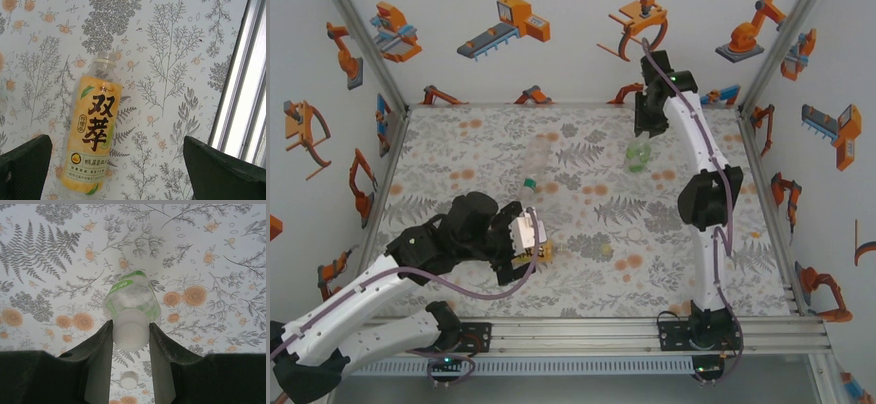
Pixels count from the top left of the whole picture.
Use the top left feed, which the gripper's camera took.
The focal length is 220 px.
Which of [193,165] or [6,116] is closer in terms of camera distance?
[193,165]

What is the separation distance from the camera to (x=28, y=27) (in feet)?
1.186

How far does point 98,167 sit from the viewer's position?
292 mm

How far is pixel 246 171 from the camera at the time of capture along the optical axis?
85 mm

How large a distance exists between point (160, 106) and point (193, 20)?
5.22 inches

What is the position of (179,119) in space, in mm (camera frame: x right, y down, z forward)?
(67, 29, 329)

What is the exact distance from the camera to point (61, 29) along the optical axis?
1.161 feet

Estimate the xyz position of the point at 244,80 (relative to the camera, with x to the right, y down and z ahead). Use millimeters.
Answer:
(157, -26, 320)

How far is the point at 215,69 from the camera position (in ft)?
1.065

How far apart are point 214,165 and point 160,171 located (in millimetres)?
242

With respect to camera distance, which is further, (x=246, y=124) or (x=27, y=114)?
(x=27, y=114)

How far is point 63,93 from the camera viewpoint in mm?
351

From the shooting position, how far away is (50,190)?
1.149 ft

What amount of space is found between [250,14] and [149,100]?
18.2cm

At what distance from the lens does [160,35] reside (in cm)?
33.5

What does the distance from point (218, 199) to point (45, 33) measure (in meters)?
0.354

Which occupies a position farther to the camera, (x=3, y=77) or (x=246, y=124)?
(x=3, y=77)
